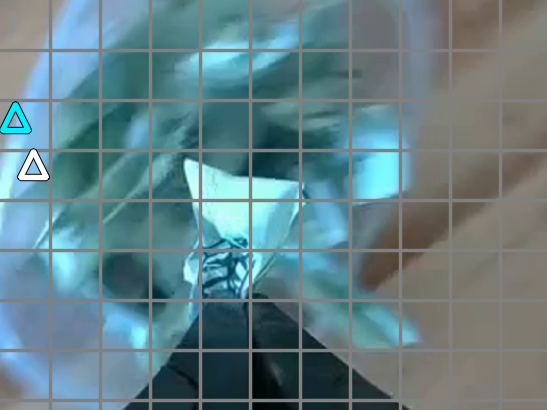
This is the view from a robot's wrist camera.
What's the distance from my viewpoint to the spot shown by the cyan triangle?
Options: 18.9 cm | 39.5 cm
18.9 cm
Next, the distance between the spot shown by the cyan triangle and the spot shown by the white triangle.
1.7 cm
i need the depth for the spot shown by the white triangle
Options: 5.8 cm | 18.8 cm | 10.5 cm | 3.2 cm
18.8 cm
